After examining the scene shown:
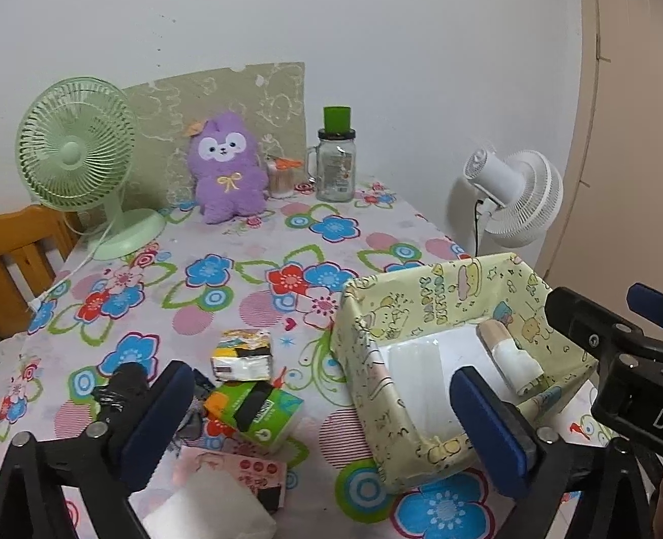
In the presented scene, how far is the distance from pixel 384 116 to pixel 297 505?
75.1cm

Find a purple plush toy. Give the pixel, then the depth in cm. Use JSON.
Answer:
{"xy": [225, 169], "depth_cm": 51.6}

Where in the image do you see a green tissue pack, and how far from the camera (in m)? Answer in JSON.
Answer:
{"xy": [258, 410], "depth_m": 0.230}

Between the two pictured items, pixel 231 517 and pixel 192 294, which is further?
pixel 192 294

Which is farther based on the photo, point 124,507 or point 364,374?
point 364,374

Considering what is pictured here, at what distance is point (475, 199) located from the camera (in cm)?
92.0

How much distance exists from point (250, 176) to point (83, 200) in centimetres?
30.0

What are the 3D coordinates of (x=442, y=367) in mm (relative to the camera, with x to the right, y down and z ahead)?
(110, 96, 284)

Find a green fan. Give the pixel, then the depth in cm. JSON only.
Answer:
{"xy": [78, 158], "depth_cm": 31.3}

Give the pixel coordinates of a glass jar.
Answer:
(335, 163)

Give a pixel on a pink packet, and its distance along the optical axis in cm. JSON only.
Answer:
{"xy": [235, 471], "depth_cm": 20.0}

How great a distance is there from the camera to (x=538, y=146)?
0.880m

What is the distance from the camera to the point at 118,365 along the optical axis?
25.7 centimetres

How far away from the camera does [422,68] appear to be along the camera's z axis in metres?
0.632

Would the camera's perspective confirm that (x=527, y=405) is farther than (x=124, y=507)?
Yes

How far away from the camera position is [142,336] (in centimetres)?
31.9

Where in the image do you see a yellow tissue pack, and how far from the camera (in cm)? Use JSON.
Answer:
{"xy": [243, 356], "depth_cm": 24.5}

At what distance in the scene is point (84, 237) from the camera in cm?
51.9

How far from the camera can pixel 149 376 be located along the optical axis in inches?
10.84

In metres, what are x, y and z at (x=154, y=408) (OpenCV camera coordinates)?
(-0.052, 0.041, 0.076)

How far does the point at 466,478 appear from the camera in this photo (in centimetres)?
19.8

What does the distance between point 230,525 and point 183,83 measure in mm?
684

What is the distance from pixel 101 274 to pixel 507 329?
0.587 meters
